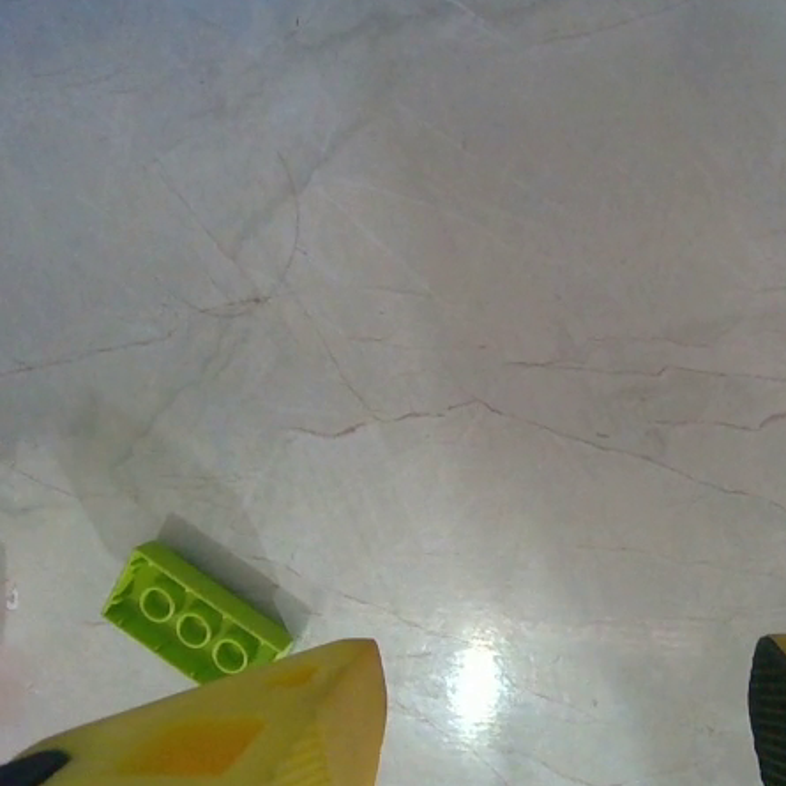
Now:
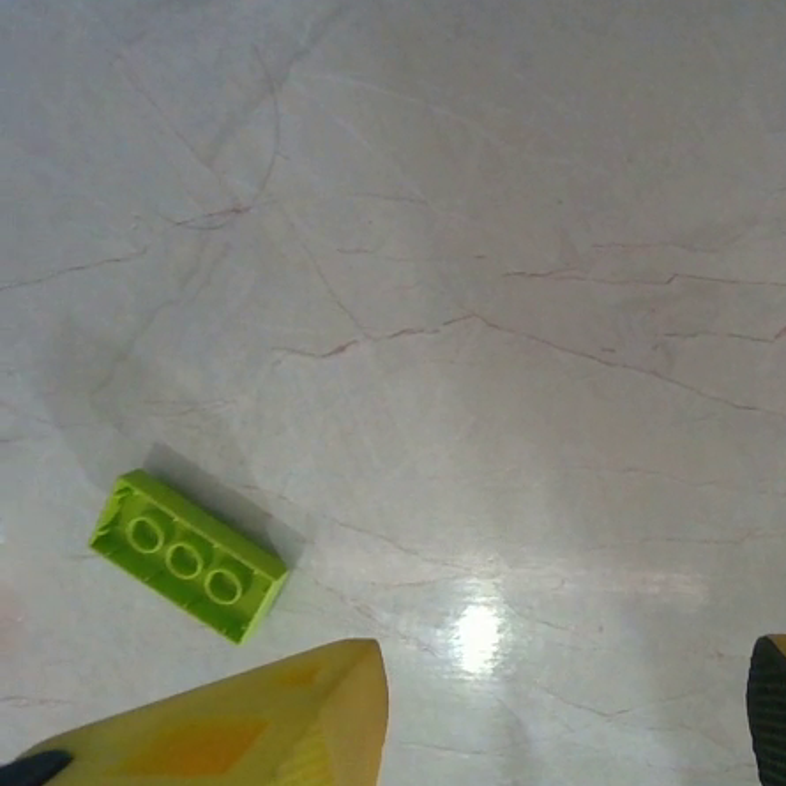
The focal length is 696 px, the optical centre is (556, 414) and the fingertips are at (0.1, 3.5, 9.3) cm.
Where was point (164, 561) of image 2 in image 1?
[174, 630]
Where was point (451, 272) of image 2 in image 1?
[455, 361]
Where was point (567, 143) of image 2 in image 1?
[565, 245]
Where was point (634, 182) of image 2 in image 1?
[627, 281]
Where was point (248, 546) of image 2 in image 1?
[255, 617]
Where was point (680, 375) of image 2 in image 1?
[671, 460]
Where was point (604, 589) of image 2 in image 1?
[599, 663]
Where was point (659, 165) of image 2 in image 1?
[650, 266]
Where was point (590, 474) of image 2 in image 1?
[585, 552]
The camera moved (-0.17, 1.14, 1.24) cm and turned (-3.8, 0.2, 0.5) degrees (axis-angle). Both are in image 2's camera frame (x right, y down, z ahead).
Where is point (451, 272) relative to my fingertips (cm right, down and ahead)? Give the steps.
In image 1: (455, 361)
Lens distortion: small
Without the rotation = (455, 361) rotated by (3.8, -0.2, -0.5) degrees = (451, 315)
Parallax in y = 315 - 272 = 43 px
Pixels from centre = 315 - 414 = -99 px
Depth = (focal length × move down - pixels from centre × move ahead) / parallax = (696 × 1.14 - (-99) × 1.24) / 43 = (793.44 - (-122.76)) / 43 = 916.2 / 43 = 21.3 cm
Right of the camera = (x - centre x) × depth / focal length = (451 - 556) × 21.3 / 696 = -3.2 cm
Down from the camera = (y - centre y) × depth / focal length = (272 - 414) × 21.3 / 696 = -4.3 cm
Offset = (right, down, depth) - fingertips = (-3.2, -4.3, 21.3) - (0.1, 3.5, 9.3) = (-3.3, -7.8, 12.0) cm
Would the fingertips close on that exact spot? no
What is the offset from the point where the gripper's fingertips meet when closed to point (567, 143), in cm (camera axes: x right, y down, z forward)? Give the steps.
In image 1: (565, 245)
Lens distortion: small
Without the rotation = (565, 245) rotated by (3.8, -0.2, -0.5) degrees = (561, 195)
Parallax in y = 195 - 143 = 52 px
Pixels from centre = 195 - 414 = -219 px
Depth = (focal length × move down - pixels from centre × move ahead) / parallax = (696 × 1.14 - (-219) × 1.24) / 52 = (793.44 - (-271.56)) / 52 = 1065 / 52 = 20.5 cm
Right of the camera = (x - centre x) × depth / focal length = (567 - 556) × 20.5 / 696 = 0.3 cm
Down from the camera = (y - centre y) × depth / focal length = (143 - 414) × 20.5 / 696 = -8.0 cm
Offset = (right, down, depth) - fingertips = (0.3, -8.0, 20.5) - (0.1, 3.5, 9.3) = (0.2, -11.5, 11.2) cm
Would the fingertips close on that exact spot? no
